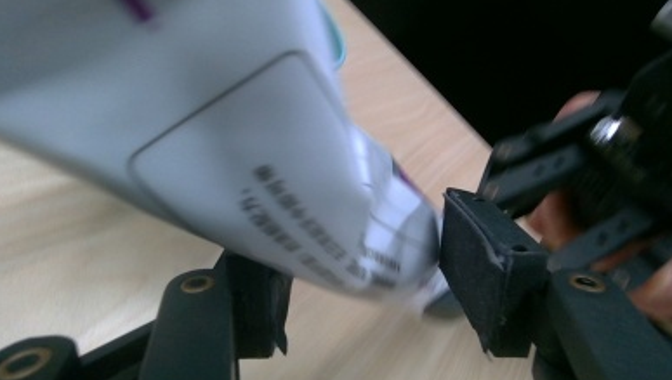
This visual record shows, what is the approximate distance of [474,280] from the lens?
0.265 ft

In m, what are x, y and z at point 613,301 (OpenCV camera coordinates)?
(0.046, 0.018, 0.062)

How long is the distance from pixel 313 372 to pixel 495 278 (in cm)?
13.3

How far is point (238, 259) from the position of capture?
0.075m

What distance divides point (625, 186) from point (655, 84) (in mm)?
40

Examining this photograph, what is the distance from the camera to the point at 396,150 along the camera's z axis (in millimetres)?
349

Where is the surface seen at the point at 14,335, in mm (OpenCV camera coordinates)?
(-109, 50, 126)

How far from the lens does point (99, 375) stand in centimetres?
6.0

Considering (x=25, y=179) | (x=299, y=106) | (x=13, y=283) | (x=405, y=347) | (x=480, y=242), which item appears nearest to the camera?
(x=299, y=106)

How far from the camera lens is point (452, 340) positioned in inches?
9.45

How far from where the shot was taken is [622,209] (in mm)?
156

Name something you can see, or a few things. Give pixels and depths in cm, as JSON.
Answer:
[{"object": "tube", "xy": [252, 143], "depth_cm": 5.7}]

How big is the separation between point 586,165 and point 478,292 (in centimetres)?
12.6

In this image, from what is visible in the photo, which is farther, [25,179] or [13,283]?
[25,179]

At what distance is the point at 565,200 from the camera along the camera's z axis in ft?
0.608

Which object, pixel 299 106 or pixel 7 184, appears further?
pixel 7 184

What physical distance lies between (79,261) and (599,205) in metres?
0.225

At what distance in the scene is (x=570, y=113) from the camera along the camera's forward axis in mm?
179
